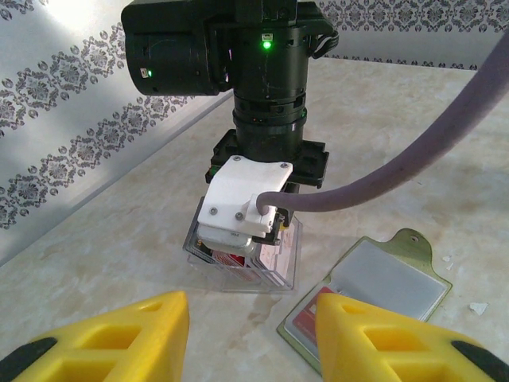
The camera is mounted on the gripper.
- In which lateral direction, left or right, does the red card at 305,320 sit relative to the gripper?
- right
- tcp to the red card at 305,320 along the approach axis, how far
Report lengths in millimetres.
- 165 mm
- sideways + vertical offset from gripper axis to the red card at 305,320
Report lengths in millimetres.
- right by 56 mm, down by 189 mm
